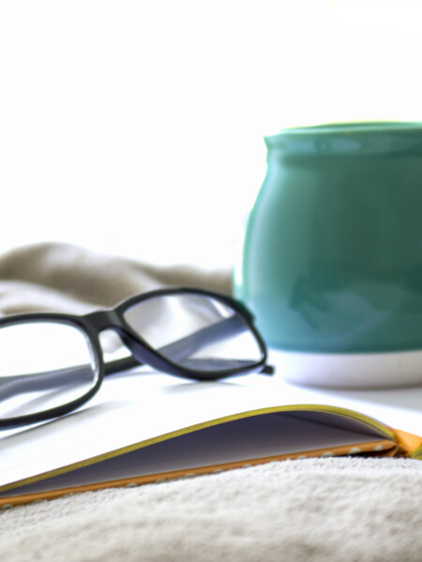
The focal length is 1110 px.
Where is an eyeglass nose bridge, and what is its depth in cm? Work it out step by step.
Pixel: (104, 319)
Opposite edges: (85, 318), (121, 321)
Span in the image = √((121 − 85)² + (321 − 318)²) = 36 px
Physical span ≈ 1.3 cm
Depth = focal length × physical span / span in the image = 1110 × 1.3 / 36 = 40.1 cm
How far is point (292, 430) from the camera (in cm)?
33.4
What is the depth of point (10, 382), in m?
0.389
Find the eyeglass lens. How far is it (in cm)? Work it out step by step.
Pixel: (195, 332)
Opposite edges: (127, 310), (262, 354)
Span in the image = √((262 − 127)² + (354 − 310)²) = 142 px
Physical span ≈ 5.6 cm
Depth = focal length × physical span / span in the image = 1110 × 5.6 / 142 = 43.8 cm
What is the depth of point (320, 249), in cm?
40.5
